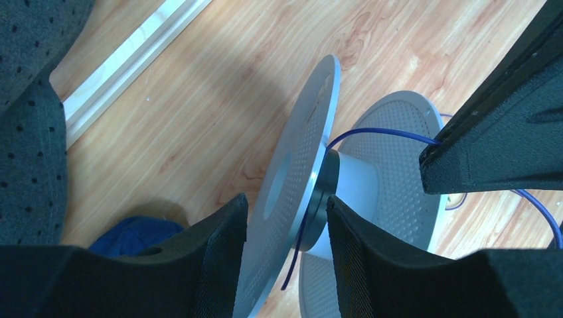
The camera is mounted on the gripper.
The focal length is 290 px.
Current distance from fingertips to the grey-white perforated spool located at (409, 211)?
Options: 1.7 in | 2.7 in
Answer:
2.7 in
